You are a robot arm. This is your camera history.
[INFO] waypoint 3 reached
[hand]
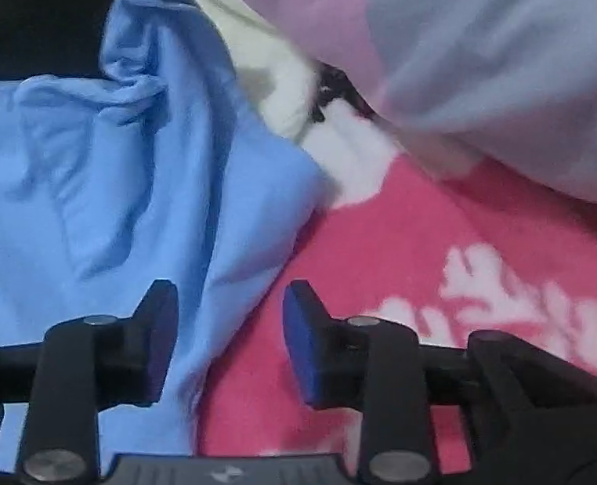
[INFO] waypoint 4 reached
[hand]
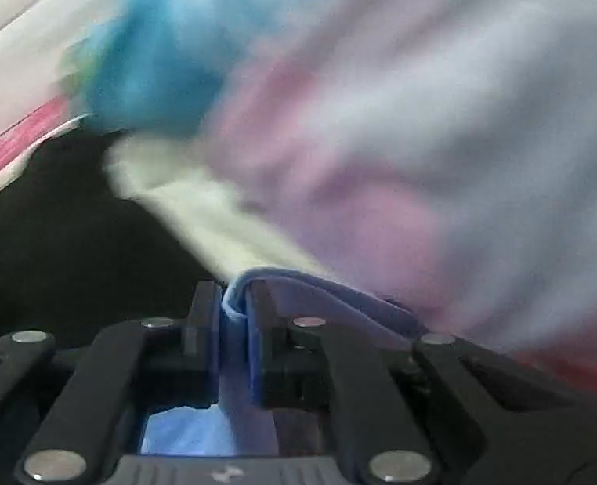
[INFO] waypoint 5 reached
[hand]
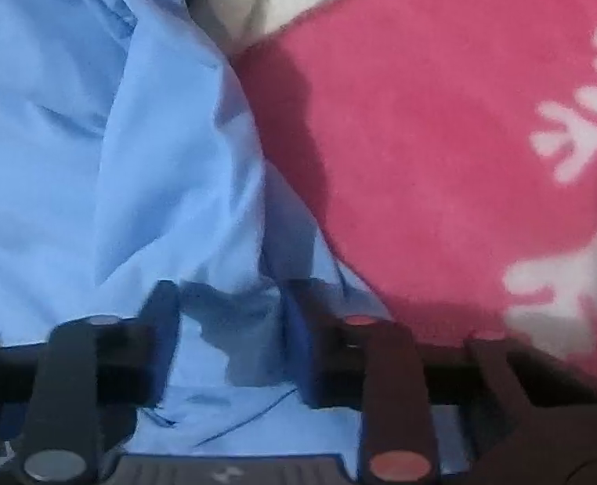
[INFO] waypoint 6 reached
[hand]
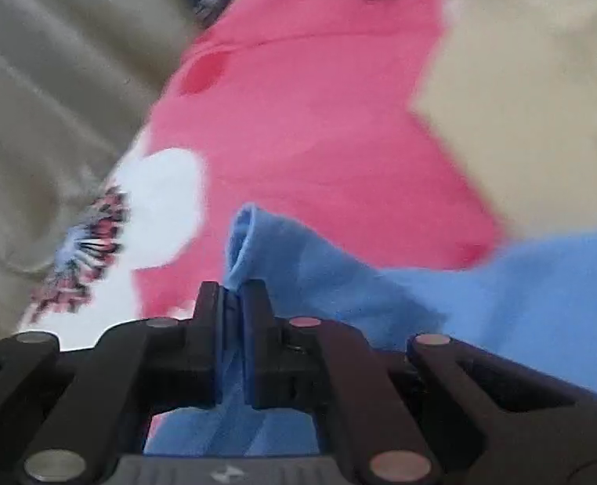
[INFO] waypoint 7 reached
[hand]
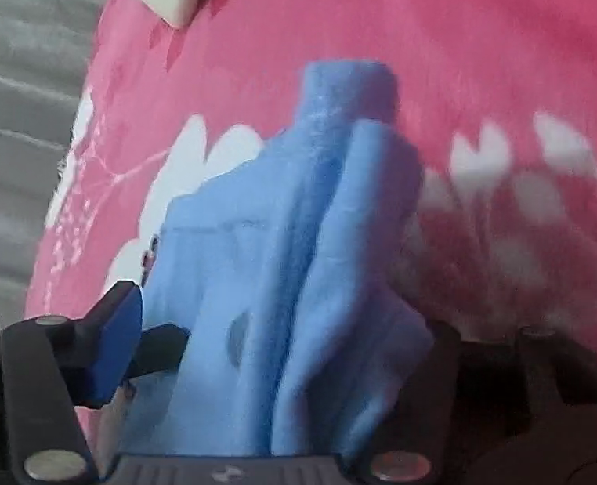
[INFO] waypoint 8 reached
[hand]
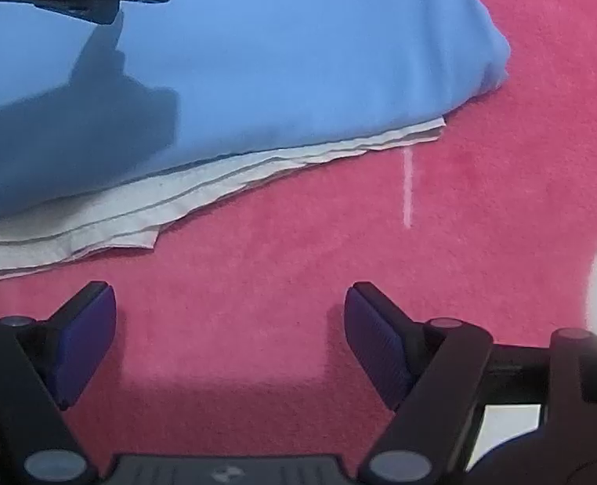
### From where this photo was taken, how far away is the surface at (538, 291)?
~213 millimeters.

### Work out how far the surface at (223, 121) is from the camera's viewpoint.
~212 millimeters.

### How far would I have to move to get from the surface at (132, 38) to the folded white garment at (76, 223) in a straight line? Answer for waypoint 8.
~77 millimeters.

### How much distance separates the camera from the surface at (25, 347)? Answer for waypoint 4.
~77 millimeters.

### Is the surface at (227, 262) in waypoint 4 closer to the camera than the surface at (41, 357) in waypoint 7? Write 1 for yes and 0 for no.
0

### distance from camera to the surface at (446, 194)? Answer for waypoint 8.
~218 millimeters.

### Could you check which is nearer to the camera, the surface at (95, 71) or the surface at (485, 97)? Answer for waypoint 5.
The surface at (485, 97).

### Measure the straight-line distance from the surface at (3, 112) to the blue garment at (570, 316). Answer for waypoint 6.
~1174 millimeters.

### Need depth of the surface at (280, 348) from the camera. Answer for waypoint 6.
~95 millimeters.

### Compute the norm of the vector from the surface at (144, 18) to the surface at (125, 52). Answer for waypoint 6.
~92 millimeters.

